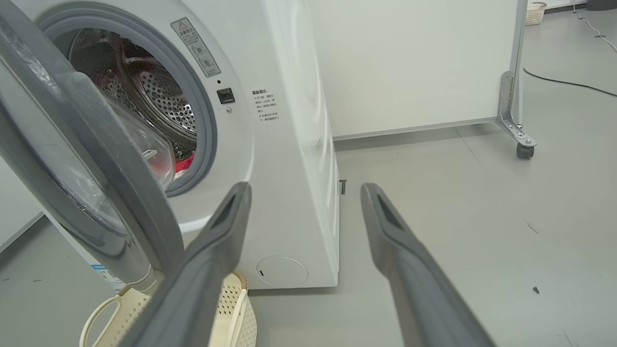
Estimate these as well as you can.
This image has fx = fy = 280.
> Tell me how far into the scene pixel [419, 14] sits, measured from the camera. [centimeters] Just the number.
90.4
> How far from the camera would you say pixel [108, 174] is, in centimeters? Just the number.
21.7
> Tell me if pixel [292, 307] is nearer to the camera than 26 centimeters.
nope
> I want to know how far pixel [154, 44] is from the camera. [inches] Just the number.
15.0
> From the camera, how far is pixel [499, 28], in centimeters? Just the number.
91.5
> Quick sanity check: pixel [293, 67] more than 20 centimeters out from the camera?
yep
